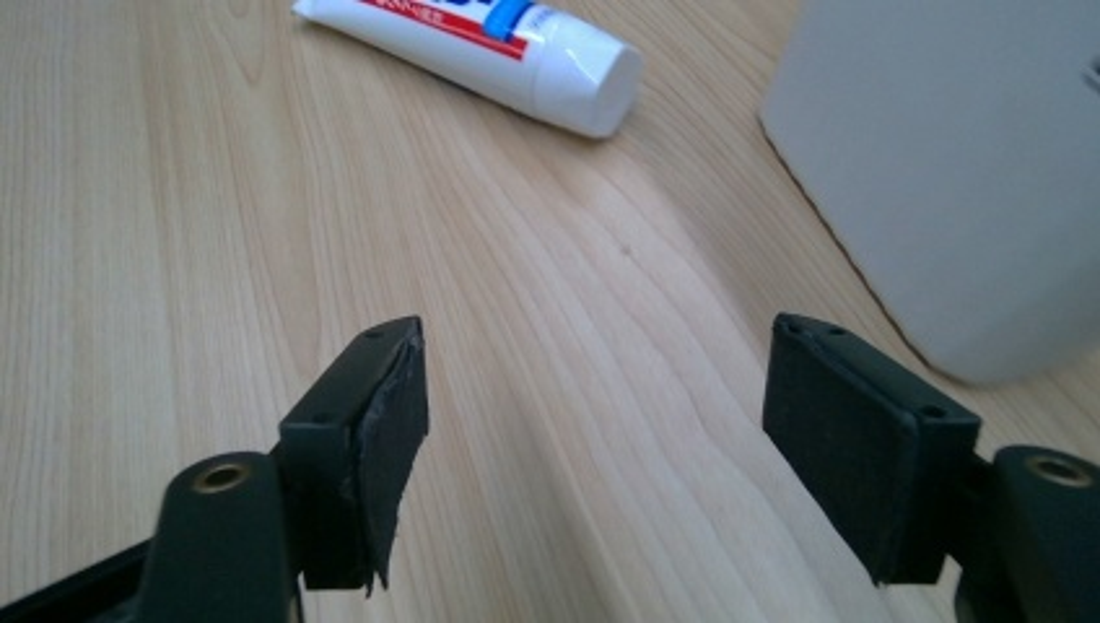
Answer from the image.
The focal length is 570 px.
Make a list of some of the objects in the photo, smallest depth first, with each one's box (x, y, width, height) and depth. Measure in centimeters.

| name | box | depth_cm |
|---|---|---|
| white plastic container | [763, 0, 337, 382] | 15.7 |
| white toothpaste tube | [293, 0, 350, 138] | 20.5 |

